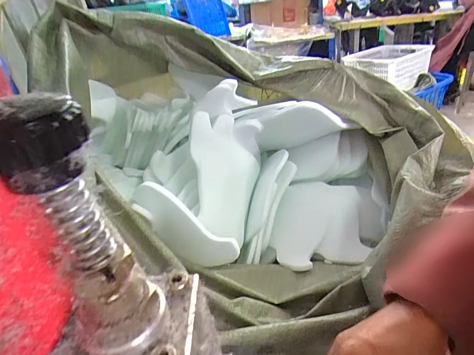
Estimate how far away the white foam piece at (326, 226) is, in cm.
59.1
